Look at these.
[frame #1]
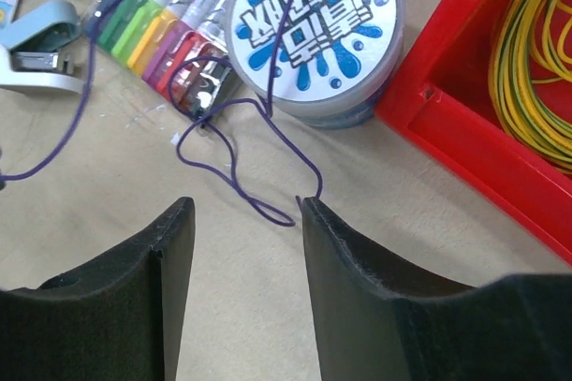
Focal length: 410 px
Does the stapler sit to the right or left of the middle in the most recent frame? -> Left
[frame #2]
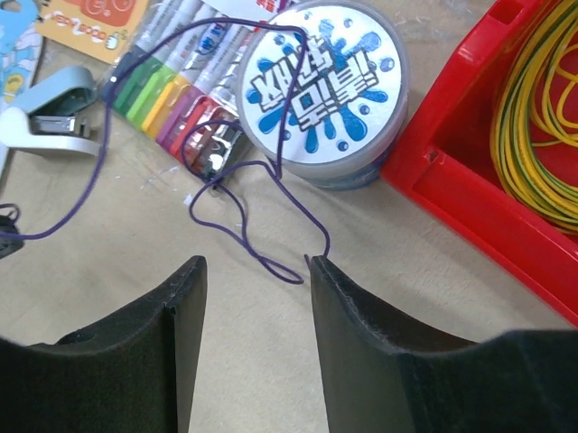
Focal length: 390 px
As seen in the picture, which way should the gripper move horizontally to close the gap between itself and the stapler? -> Left
